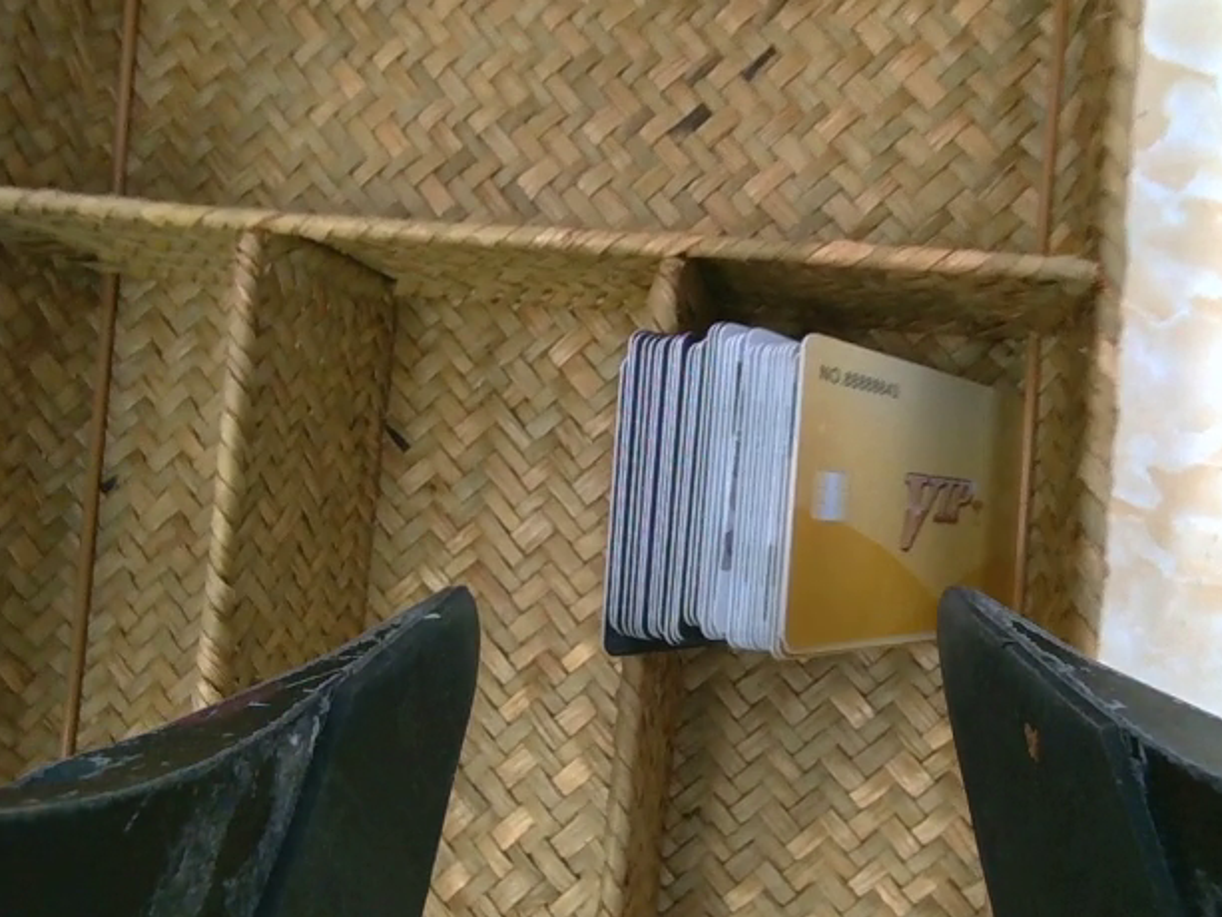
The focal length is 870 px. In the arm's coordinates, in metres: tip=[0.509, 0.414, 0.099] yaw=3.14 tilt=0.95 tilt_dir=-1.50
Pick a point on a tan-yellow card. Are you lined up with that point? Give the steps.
Tan-yellow card: pixel (902, 457)
Where the gripper would land, going straight down: (708, 602)
Error right in the image ≈ 0.036 m
Error up in the image ≈ 0.027 m
Image right, in the arm's axes = (cos(yaw), sin(yaw)) = (cos(3.14), sin(3.14)) = (-1.000, 0.002)
Image up, in the arm's axes = (-sin(yaw), cos(yaw)) = (-0.002, -1.000)
Move = error right × image right + error up × image up = 0.036 × (-1.000, 0.002) + 0.027 × (-0.002, -1.000) = (-0.036, -0.027) m
New position = tip + move = (0.509, 0.414) + (-0.036, -0.027) = (0.473, 0.387) m
Length of the move = √((-0.036)² + (-0.027)²) = 0.045 m
Lined up (within 0.02 m)? 0.045 ≥ 0.02, so no
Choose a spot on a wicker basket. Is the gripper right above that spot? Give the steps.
Wicker basket: pixel (750, 160)
Where the gripper would land, going straight down: (708, 602)
Error right in the image ≈ 0.004 m
Error up in the image ≈ 0.108 m
Image right, in the arm's axes = (cos(yaw), sin(yaw)) = (cos(3.14), sin(3.14)) = (-1.000, 0.002)
Image up, in the arm's axes = (-sin(yaw), cos(yaw)) = (-0.002, -1.000)
Move = error right × image right + error up × image up = 0.004 × (-1.000, 0.002) + 0.108 × (-0.002, -1.000) = (-0.004, -0.108) m
New position = tip + move = (0.509, 0.414) + (-0.004, -0.108) = (0.505, 0.306) m
Length of the move = √((-0.004)² + (-0.108)²) = 0.108 m
Lined up (within 0.02 m)? 0.108 ≥ 0.02, so no
